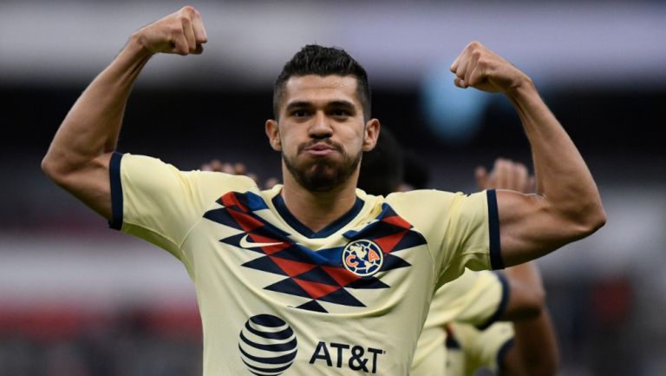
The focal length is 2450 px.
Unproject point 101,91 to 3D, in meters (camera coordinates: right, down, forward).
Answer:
(-0.78, -0.32, 8.23)

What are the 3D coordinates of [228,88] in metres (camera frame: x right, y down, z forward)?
(-1.65, -1.57, 38.56)

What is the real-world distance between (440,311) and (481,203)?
312 cm

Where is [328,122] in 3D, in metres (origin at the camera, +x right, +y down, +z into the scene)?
(-0.02, -0.22, 8.29)

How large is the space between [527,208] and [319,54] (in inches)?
37.5

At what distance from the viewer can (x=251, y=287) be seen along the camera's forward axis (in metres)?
8.20

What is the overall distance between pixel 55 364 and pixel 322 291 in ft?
70.0

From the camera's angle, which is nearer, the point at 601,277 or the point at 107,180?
the point at 107,180

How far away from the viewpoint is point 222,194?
27.8ft

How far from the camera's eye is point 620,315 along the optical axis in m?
29.2

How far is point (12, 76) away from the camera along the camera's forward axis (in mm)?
38656

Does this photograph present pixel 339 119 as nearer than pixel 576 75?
Yes

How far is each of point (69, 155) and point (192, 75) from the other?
2926 cm

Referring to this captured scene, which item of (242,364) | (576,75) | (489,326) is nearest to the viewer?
(242,364)

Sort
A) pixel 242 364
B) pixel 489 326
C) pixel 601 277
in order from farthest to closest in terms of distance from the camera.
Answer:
pixel 601 277 > pixel 489 326 > pixel 242 364

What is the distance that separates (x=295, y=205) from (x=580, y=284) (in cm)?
2226

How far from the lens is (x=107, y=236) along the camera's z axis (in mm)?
33625

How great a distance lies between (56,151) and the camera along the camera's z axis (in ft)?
26.9

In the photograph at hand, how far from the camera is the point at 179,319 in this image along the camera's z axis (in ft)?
98.6

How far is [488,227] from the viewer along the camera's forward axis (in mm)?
8312

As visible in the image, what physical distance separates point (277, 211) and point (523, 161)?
95.8ft

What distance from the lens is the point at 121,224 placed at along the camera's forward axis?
830 cm

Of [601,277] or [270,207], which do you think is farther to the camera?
[601,277]
